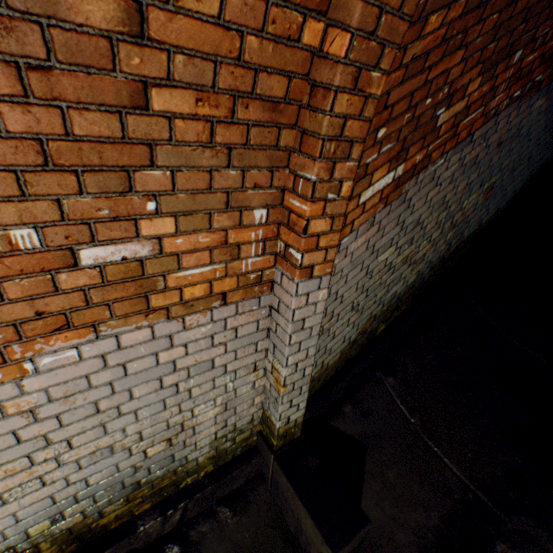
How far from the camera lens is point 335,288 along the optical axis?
6.95ft

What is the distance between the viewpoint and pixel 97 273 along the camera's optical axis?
1126 mm

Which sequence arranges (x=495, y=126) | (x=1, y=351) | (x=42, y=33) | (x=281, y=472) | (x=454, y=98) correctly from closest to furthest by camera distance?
(x=42, y=33) < (x=1, y=351) < (x=454, y=98) < (x=281, y=472) < (x=495, y=126)

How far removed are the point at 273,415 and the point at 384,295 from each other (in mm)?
1442

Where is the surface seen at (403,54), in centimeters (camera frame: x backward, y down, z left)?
(-139, -112, -64)

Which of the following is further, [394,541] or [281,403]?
[394,541]

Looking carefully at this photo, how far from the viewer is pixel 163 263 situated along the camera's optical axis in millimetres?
1263

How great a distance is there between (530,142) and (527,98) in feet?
2.22

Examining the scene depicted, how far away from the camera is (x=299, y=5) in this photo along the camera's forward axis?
3.09ft

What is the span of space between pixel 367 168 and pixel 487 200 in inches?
83.8

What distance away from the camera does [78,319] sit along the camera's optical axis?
3.84 ft

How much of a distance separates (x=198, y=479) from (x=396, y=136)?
2.85 meters

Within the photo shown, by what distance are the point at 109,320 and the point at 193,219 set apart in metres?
0.60

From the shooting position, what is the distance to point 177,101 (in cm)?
96

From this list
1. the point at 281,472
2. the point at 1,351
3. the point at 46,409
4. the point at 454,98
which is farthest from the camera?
the point at 281,472

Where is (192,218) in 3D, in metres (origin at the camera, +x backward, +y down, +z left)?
(-1.23, -0.26, 0.37)

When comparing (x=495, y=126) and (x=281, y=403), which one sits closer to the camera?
(x=281, y=403)

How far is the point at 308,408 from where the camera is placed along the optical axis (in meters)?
2.55

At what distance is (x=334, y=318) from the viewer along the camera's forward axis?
7.53 feet

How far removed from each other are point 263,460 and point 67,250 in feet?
7.40

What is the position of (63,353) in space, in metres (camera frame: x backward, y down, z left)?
(-1.20, 0.34, 0.93)

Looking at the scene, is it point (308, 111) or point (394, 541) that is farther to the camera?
point (394, 541)

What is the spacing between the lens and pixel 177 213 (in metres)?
1.18
